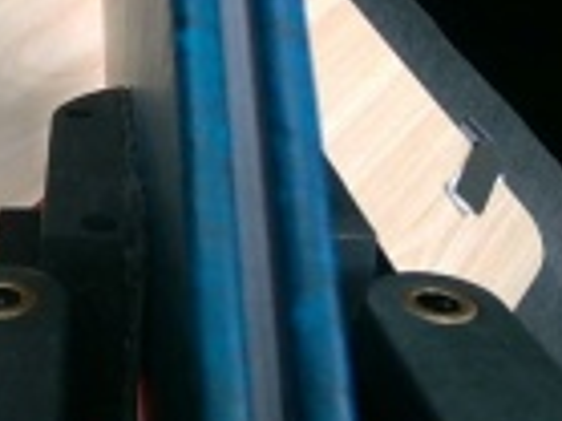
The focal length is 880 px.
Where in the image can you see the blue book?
[224, 46]

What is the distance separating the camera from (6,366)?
6.6 cm

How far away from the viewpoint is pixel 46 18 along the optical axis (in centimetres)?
40.0

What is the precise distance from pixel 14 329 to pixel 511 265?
1.557 ft

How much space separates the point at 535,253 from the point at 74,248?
482mm

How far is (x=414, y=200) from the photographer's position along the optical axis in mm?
496

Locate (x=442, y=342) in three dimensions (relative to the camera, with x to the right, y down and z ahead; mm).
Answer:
(12, 10, 75)

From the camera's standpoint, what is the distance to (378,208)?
0.478m

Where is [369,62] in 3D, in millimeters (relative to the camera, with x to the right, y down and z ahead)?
(49, -85, 516)

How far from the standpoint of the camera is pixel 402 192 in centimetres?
49.3

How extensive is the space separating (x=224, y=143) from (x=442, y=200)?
454 millimetres

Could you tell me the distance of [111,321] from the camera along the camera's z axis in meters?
0.083

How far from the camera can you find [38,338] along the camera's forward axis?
6.9 centimetres

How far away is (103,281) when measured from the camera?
3.24 inches
